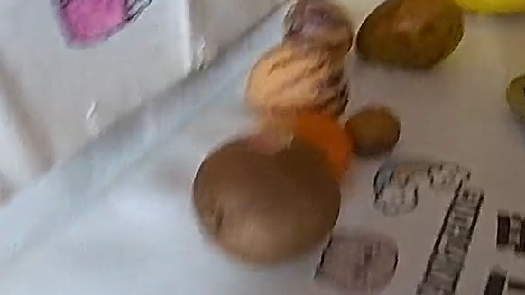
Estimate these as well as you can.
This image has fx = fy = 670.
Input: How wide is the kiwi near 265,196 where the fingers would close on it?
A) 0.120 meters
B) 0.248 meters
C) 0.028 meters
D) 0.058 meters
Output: D
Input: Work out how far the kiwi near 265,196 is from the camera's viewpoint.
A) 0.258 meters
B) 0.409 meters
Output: A
